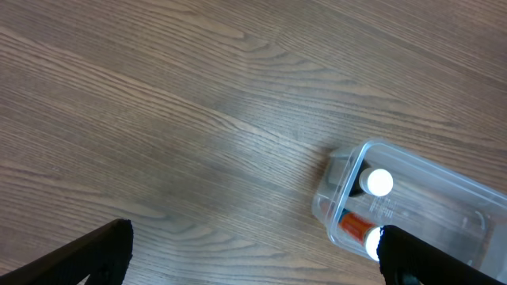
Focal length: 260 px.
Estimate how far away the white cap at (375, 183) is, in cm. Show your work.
Actual size ≈ 2.8 cm
Opposite edges: (375, 195), (377, 168)
Size in the image = √((377 − 375)² + (195 − 168)²) = 27 px
Distance = focal length × actual size / size in the image = 260 × 2.8 / 27 = 27.0 cm
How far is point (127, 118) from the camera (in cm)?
35.3
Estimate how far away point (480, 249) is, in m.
0.42
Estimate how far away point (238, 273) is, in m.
0.37
